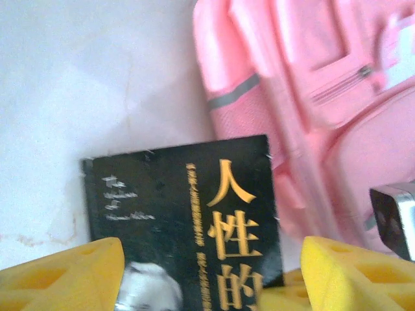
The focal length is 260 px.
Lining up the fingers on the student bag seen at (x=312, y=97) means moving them 8.9 centimetres to the right and 2.1 centimetres up.
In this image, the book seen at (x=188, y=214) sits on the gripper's left.
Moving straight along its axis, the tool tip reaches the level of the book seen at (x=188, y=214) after 6.9 centimetres.
